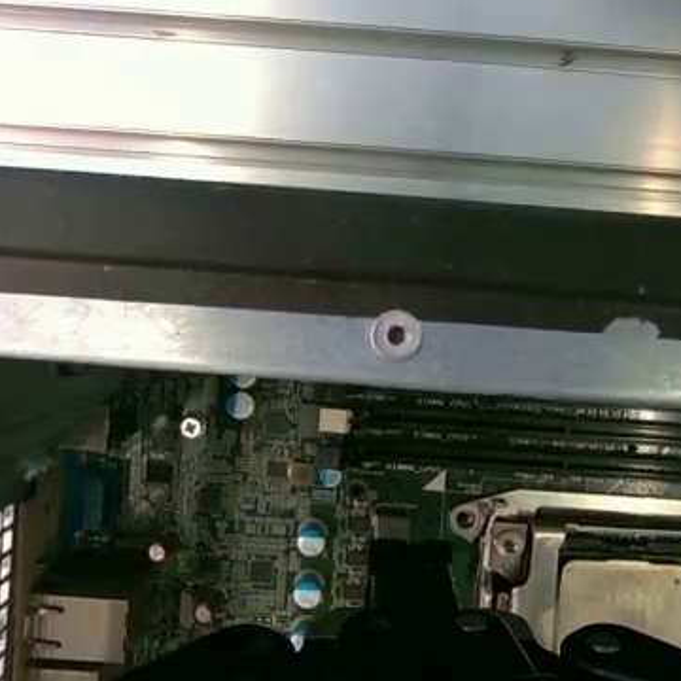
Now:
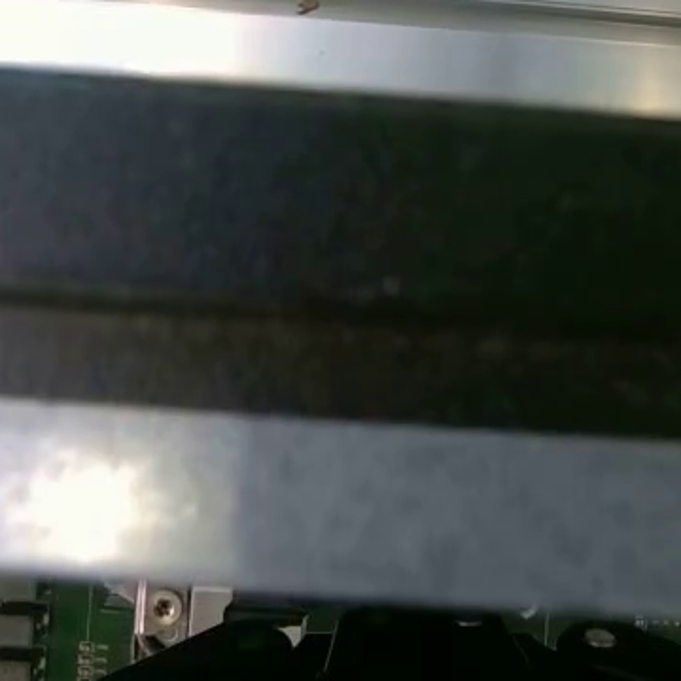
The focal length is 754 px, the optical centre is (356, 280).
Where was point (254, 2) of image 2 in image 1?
[528, 58]
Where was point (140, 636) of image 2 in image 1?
[484, 566]
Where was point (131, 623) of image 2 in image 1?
[472, 556]
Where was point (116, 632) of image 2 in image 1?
[460, 564]
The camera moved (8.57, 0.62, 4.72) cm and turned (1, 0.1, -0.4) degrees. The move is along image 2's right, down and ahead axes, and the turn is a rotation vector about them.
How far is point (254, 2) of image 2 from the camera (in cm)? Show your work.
Match in image 1: (528, 58)
Lens distortion: small
Without the rotation = (528, 58) rotated by (-1, -0.1, 0.4) degrees = (527, 74)
Disparity in x = 527 - 254 = 273 px
Pixels from centre = 527 - 356 = 171 px
Depth = (focal length * move right - pixels from centre * move ahead) / disparity = (754 * 8.57 - 171 * 4.72) / 273 = (6461.78 - 807.12) / 273 = 5654.66 / 273 = 20.7 cm
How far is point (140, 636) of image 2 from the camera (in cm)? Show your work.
Match in image 1: (484, 566)
Lens distortion: small
Without the rotation = (484, 566) rotated by (-1, -0.1, 0.4) degrees = (481, 582)
Disparity in x = 481 - 140 = 341 px
Pixels from centre = 481 - 356 = 125 px
Depth = (focal length * move right - pixels from centre * move ahead) / disparity = (754 * 8.57 - 125 * 4.72) / 341 = (6461.78 - 590) / 341 = 5871.78 / 341 = 17.2 cm
